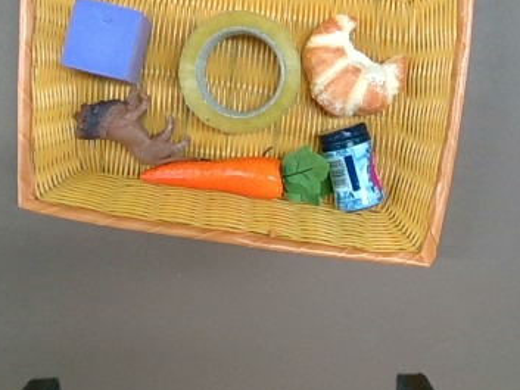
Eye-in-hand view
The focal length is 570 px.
Prompt: Do you know how wide the tape is (centimeters)? Format: JSON
Response: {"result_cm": 11.3}

Prompt: Give me the range from the camera to the tape. Give it in centimeters. Format: JSON
Response: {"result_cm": 52.8}

